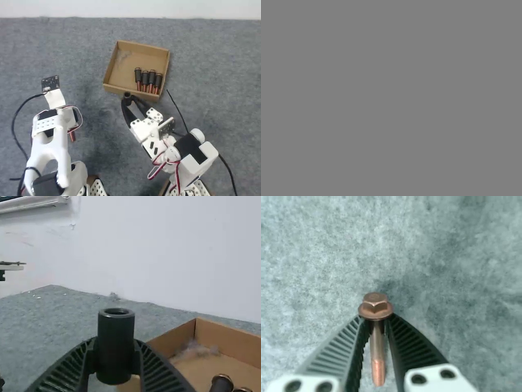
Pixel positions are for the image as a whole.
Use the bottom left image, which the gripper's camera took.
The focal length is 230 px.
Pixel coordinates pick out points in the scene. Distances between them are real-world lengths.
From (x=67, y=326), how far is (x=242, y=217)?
1.239ft

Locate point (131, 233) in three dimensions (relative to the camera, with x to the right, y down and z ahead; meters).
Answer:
(0.003, -0.144, 0.544)

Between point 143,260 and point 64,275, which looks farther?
point 64,275

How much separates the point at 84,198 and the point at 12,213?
0.355 meters

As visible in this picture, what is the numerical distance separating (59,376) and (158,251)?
455mm

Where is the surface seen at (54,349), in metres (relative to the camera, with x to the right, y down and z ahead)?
(-0.120, 0.087, 0.359)

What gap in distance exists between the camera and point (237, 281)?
0.440 meters

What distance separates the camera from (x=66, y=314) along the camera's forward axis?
504mm

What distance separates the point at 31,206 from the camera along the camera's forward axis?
70.8cm

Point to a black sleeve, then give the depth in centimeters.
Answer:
[116, 330], 11.0 centimeters

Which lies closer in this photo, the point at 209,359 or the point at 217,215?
the point at 209,359

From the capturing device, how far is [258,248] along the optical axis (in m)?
0.404

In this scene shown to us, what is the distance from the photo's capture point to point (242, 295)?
440 mm

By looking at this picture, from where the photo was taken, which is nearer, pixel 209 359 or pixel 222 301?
pixel 209 359

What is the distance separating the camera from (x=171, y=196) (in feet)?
1.531

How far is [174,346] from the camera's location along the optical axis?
0.334 metres

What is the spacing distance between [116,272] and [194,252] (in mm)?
219

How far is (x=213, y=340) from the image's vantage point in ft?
1.088
